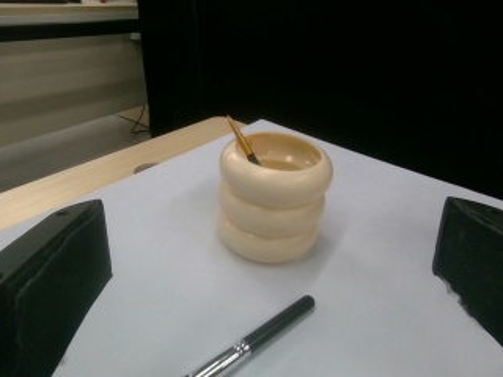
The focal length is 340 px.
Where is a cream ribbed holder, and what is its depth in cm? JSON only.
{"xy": [271, 192], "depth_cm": 27.6}
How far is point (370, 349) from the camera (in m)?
0.26
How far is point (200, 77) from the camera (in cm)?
141.8
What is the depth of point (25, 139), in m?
1.39
